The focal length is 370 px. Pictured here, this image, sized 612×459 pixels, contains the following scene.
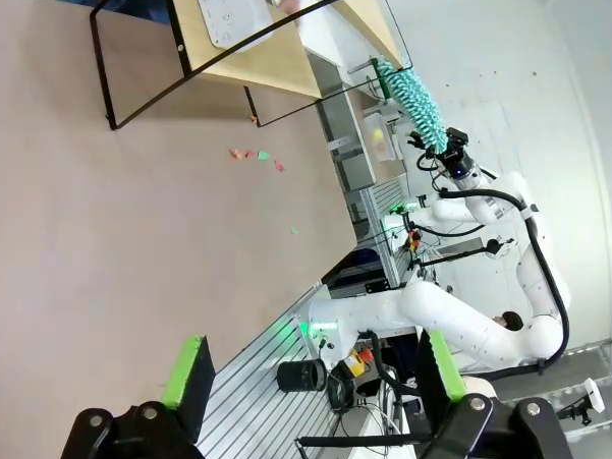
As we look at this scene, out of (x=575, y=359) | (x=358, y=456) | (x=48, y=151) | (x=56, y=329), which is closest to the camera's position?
(x=56, y=329)

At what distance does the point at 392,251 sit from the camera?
2131 mm

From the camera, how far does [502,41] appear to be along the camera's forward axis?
2.95 meters

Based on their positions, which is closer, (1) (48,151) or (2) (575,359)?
(1) (48,151)

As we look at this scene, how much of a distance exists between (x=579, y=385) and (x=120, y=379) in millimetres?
4117

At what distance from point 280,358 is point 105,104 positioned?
73.6cm

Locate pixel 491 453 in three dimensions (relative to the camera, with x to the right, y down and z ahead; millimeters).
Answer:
(53, 63, 82)

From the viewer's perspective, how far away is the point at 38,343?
0.969ft

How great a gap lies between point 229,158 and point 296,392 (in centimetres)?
64.9

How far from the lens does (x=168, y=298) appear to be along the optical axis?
47.4 centimetres

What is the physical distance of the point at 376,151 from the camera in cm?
211.3

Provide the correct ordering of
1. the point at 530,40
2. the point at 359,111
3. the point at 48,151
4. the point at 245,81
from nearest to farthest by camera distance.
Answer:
1. the point at 48,151
2. the point at 245,81
3. the point at 359,111
4. the point at 530,40

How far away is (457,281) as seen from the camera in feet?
12.12

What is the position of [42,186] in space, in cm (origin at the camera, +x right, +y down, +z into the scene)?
(-29.9, -5.3, 34.2)

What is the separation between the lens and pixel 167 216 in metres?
0.51

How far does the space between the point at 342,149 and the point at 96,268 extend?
202.7cm

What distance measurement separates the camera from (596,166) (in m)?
2.79

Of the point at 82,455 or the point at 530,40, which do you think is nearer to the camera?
the point at 82,455

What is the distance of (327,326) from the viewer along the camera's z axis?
1.04 metres

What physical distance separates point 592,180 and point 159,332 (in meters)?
3.89

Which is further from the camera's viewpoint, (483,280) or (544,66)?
(483,280)

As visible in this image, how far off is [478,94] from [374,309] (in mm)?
3101

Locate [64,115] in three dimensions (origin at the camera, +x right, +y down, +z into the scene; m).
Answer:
(-0.305, -0.149, 0.383)
